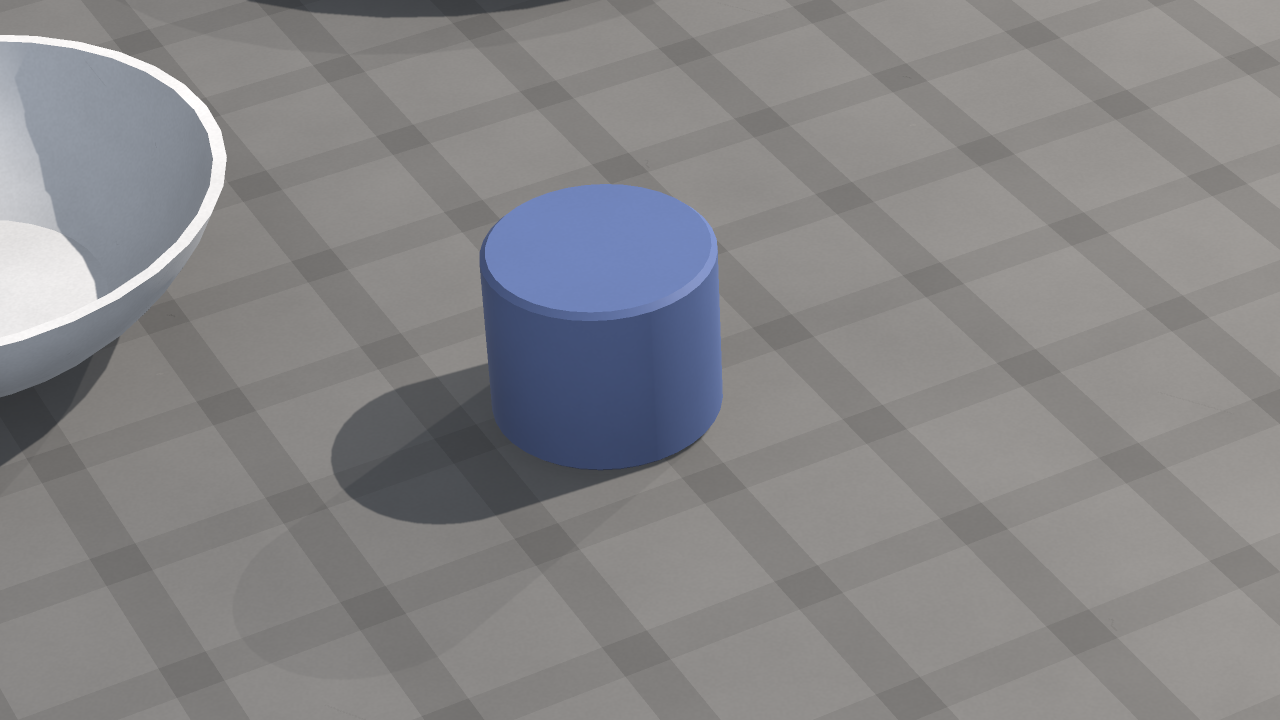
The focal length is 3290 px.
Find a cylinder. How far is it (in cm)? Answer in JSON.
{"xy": [602, 326], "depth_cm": 65.7}
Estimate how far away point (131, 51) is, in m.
0.826
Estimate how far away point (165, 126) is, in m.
0.744
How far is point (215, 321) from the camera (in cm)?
73.0
